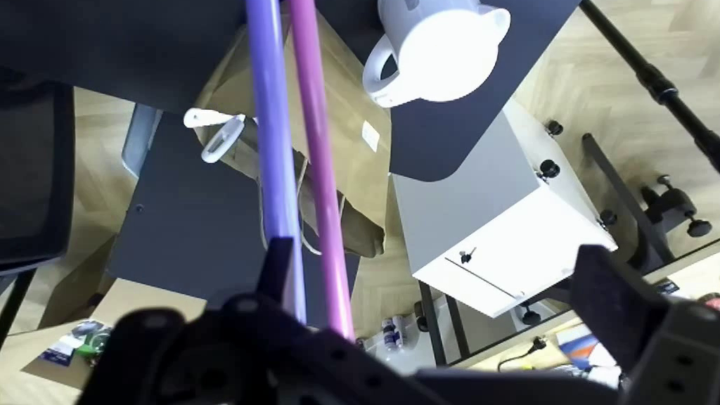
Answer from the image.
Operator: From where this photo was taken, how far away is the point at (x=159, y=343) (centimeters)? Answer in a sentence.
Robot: From where the picture was taken, the point at (x=159, y=343) is about 9.9 centimeters away.
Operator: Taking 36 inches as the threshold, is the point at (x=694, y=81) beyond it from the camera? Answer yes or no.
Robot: yes
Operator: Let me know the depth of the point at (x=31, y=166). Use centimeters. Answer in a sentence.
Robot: The point at (x=31, y=166) sits 82.1 centimeters from the camera.
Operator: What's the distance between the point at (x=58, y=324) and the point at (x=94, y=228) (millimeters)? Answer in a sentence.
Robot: The actual distance between the point at (x=58, y=324) and the point at (x=94, y=228) is close to 405 millimeters.
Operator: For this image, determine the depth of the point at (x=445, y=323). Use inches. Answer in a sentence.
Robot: From the viewpoint of this photo, the point at (x=445, y=323) is 90.9 inches away.
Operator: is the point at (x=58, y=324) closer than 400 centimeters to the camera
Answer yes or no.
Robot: yes
